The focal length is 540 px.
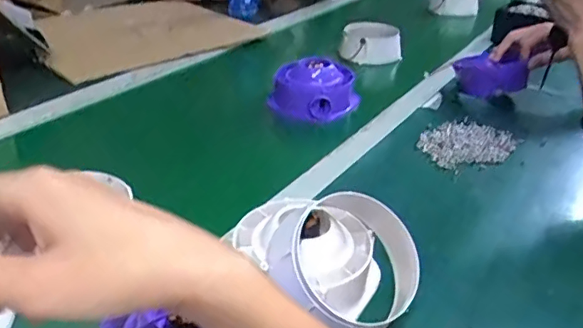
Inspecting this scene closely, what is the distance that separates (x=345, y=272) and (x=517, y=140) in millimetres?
432

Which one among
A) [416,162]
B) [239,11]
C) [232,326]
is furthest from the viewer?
[239,11]

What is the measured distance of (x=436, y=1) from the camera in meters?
1.367

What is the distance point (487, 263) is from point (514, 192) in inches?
6.37

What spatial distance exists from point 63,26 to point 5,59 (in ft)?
1.066

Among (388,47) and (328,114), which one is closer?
(328,114)

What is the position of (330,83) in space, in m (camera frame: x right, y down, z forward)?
(0.061, -0.126, 0.851)

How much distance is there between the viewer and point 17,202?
239 millimetres

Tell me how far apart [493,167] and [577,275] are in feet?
0.656

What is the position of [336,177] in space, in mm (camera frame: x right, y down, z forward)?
(56, 16, 673)

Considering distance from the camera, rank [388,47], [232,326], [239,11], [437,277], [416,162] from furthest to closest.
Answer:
[239,11]
[388,47]
[416,162]
[437,277]
[232,326]

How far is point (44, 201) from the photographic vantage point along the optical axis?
23.7cm

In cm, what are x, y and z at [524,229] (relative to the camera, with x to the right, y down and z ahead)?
(27.2, 7.6, 63.0)

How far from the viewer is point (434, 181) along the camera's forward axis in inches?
26.98

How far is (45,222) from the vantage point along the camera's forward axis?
0.236 metres

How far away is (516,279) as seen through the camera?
1.817 feet

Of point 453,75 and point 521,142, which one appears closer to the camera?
point 521,142

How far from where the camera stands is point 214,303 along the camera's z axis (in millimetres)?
236

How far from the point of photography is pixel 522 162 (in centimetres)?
74.2

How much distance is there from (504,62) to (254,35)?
510 millimetres

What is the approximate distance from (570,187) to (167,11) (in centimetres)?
85.1

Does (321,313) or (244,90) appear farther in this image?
(244,90)

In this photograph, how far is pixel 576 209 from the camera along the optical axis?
0.659 meters
